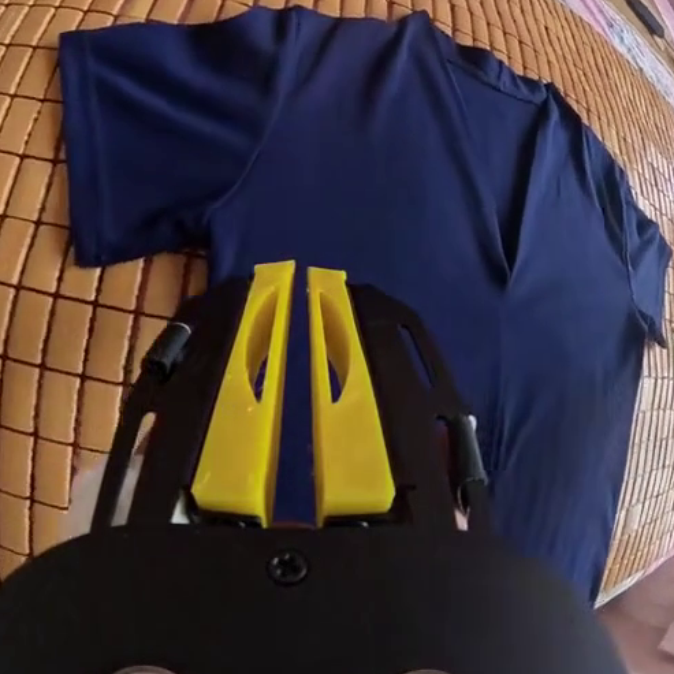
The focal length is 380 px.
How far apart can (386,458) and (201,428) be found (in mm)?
36

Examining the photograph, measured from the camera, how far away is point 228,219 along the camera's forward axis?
0.19 metres

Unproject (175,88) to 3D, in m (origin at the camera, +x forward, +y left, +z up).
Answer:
(0.177, 0.092, 0.140)

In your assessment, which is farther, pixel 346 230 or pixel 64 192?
pixel 346 230

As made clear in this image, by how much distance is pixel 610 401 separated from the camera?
12.85 inches

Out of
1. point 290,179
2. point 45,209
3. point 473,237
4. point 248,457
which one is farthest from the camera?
point 473,237

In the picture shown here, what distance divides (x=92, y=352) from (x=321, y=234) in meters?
0.14

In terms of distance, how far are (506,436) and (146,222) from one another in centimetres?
27.6

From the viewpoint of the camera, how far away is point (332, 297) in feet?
0.35

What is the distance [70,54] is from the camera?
0.483 ft

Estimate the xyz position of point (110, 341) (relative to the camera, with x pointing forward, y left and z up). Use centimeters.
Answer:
(17.0, 11.1, -0.5)

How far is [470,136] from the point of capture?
0.26m

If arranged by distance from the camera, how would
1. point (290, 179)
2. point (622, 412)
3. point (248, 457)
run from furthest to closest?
1. point (622, 412)
2. point (290, 179)
3. point (248, 457)

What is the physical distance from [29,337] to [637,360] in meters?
0.51

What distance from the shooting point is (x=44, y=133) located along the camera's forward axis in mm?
153

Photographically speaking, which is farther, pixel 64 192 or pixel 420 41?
pixel 420 41

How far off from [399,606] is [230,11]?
30.0cm

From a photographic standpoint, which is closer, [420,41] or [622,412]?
[420,41]

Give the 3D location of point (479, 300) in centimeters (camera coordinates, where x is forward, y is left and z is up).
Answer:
(26.3, -10.1, 2.4)

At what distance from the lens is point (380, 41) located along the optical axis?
23.2 centimetres

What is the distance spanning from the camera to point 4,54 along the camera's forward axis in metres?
0.14

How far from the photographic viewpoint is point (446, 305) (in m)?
0.25

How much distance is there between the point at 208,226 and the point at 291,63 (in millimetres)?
122
